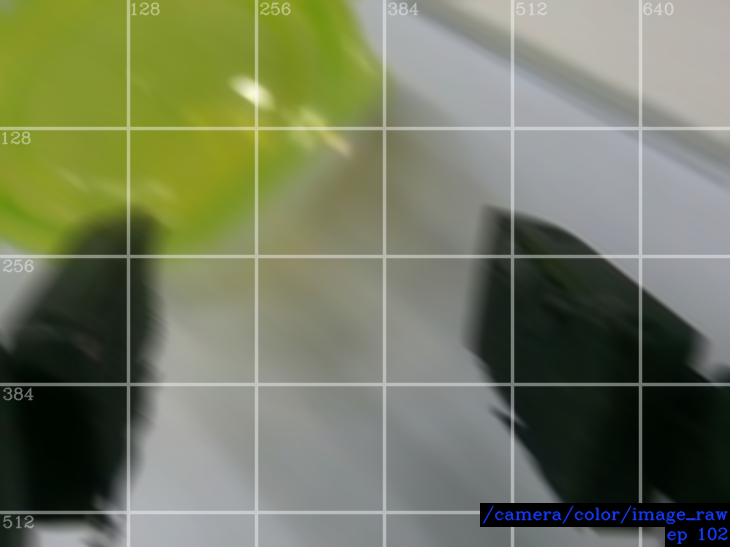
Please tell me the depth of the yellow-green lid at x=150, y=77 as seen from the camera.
162mm
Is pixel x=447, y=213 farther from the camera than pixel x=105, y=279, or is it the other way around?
Pixel x=447, y=213
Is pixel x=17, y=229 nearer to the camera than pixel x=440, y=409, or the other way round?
Pixel x=17, y=229
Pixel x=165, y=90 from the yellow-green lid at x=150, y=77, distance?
6mm
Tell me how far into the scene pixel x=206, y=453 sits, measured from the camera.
181mm
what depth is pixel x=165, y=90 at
160mm
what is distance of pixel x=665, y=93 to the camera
207mm
